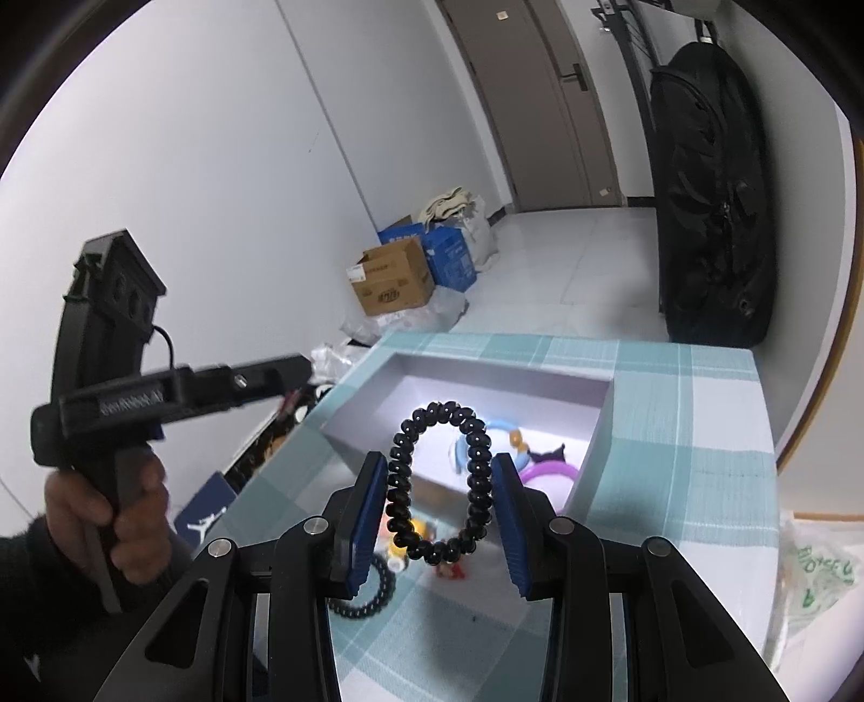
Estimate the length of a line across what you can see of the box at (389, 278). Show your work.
True size ~ 29.1 cm
Opposite edges: (355, 291), (427, 266)
Apparent size = sqrt((427 - 355)**2 + (291 - 266)**2) = 76 px
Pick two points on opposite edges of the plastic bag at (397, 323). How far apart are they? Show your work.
True size ~ 46.1 cm
Opposite edges: (354, 339), (466, 300)
Apparent size = sqrt((466 - 354)**2 + (339 - 300)**2) = 119 px
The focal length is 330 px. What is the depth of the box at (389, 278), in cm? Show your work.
Distance from the camera = focal length * true size / apparent size = 330 * 29.1 / 76 = 126.4 cm
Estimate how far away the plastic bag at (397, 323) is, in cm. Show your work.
Distance from the camera = focal length * true size / apparent size = 330 * 46.1 / 119 = 127.8 cm
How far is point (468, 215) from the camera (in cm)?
142.5
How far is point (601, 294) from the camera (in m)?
1.136
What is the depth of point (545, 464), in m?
0.208
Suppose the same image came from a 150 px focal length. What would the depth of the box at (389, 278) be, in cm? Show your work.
Distance from the camera = focal length * true size / apparent size = 150 * 29.1 / 76 = 57.4 cm
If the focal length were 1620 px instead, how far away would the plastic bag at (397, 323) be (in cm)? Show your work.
Distance from the camera = focal length * true size / apparent size = 1620 * 46.1 / 119 = 627.6 cm
